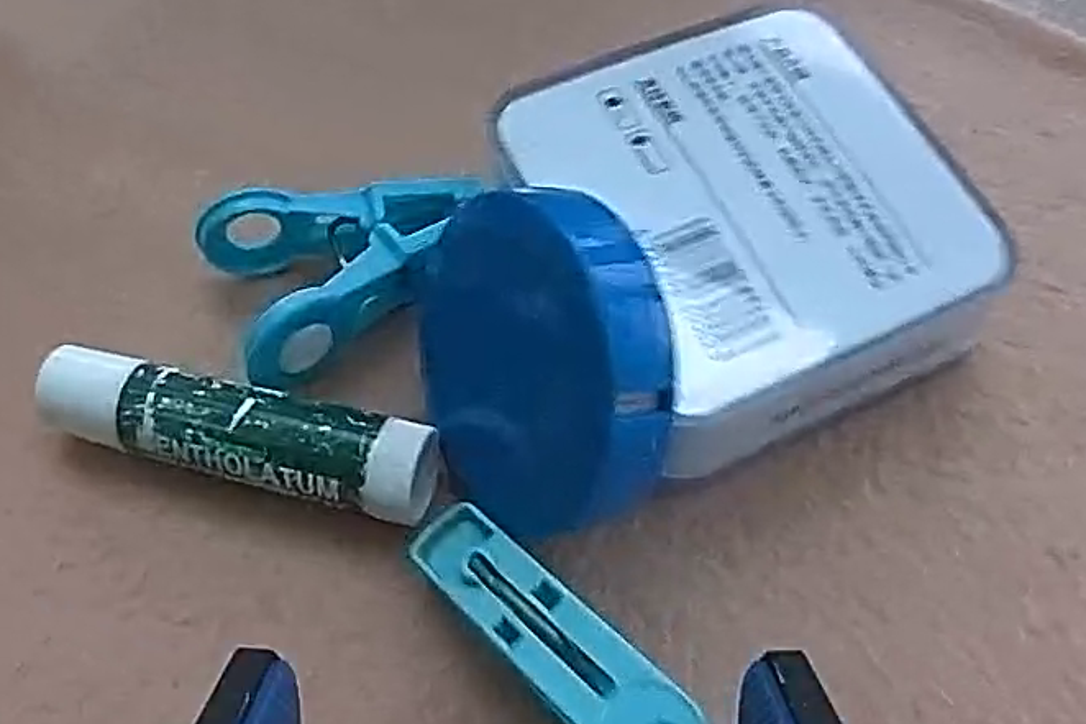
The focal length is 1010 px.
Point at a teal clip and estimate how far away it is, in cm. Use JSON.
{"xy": [634, 719], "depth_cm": 12.0}
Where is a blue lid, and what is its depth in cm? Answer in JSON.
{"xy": [542, 312], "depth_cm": 13.2}
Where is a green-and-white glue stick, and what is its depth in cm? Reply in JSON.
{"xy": [168, 416], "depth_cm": 15.4}
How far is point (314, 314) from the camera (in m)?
0.16
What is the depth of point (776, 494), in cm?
15.8
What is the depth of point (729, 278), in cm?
14.7
